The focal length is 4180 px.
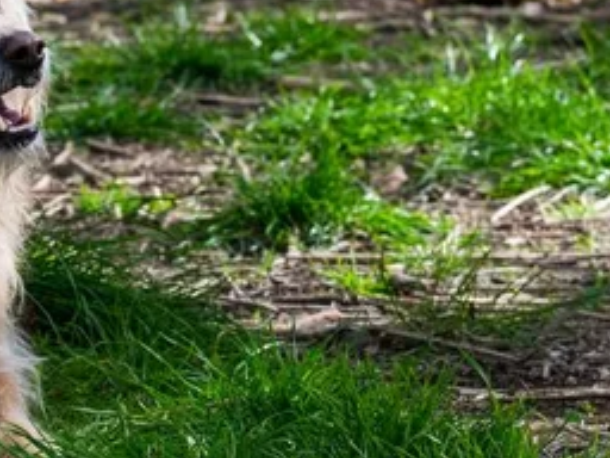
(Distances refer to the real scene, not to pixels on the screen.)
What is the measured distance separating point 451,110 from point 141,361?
319cm

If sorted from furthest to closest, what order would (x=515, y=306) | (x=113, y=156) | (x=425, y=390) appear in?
(x=113, y=156), (x=515, y=306), (x=425, y=390)

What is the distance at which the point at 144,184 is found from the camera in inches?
459

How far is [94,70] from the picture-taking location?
43.5 ft

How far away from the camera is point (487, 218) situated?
11.0 m

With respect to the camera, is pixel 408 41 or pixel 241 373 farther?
pixel 408 41

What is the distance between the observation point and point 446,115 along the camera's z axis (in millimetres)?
12076

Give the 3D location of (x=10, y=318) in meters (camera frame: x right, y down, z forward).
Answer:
(-0.63, 0.19, 9.01)

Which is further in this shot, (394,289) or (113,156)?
(113,156)

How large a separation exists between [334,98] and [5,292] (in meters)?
3.69

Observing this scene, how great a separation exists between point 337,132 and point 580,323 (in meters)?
2.62

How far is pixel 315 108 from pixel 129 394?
3535 millimetres

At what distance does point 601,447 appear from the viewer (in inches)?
310

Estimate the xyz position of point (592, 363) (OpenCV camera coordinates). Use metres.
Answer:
(0.61, 0.29, 8.99)

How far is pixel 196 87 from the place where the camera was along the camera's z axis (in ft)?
43.0

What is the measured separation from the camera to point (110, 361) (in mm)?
9069

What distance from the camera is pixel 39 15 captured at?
14.9m

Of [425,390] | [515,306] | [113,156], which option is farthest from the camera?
[113,156]

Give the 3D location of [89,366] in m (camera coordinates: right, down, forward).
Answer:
(-0.47, 0.30, 9.12)

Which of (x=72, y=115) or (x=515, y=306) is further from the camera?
(x=72, y=115)

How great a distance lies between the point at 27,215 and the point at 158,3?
5698 mm

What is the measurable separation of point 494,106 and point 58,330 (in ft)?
9.36

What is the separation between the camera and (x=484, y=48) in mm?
13247
